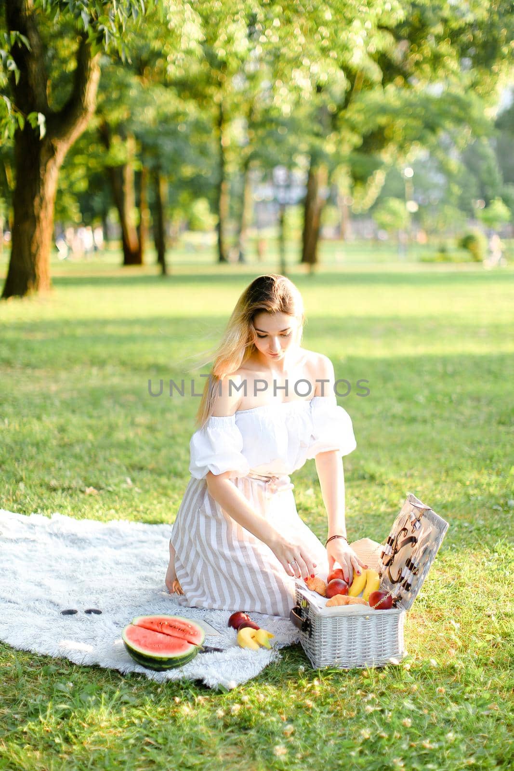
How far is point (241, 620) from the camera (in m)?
3.432
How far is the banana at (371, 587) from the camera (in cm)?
339.1
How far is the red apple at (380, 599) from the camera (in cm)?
323.0
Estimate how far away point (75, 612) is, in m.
3.596
